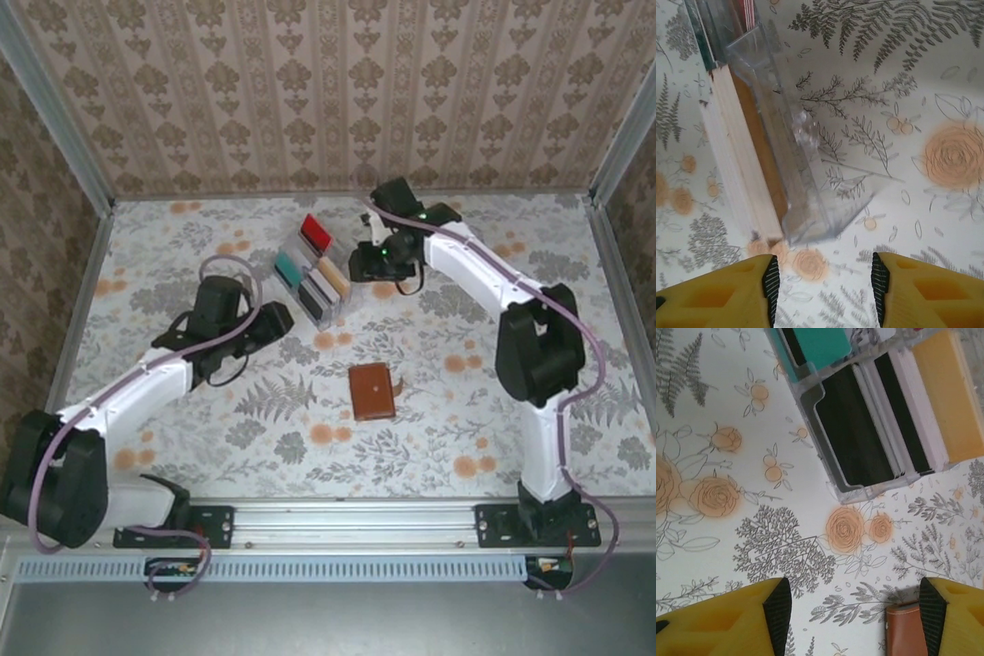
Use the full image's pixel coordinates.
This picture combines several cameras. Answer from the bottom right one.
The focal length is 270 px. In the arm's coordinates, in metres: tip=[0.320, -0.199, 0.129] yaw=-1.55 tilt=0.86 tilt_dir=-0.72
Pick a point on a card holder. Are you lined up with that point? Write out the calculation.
Card holder: at (903, 631)
Where the gripper would land if it went straight down: (752, 562)
Error right in the picture ~ 0.132 m
Error up in the picture ~ -0.071 m
Picture right, in the arm's axes = (cos(yaw), sin(yaw)) = (cos(-1.55), sin(-1.55)) = (0.021, -1.000)
Picture up, in the arm's axes = (-sin(yaw), cos(yaw)) = (1.000, 0.021)
Move = error right * picture right + error up * picture up = 0.132 * (0.021, -1.000) + (-0.071) * (1.000, 0.021) = (-0.068, -0.133) m
Goal = tip + move = (0.320, -0.199) + (-0.068, -0.133) = (0.252, -0.332) m
Length of the move = sqrt((-0.068)**2 + (-0.133)**2) = 0.149 m
Lined up (within 0.02 m)? 0.149 >= 0.02, so no
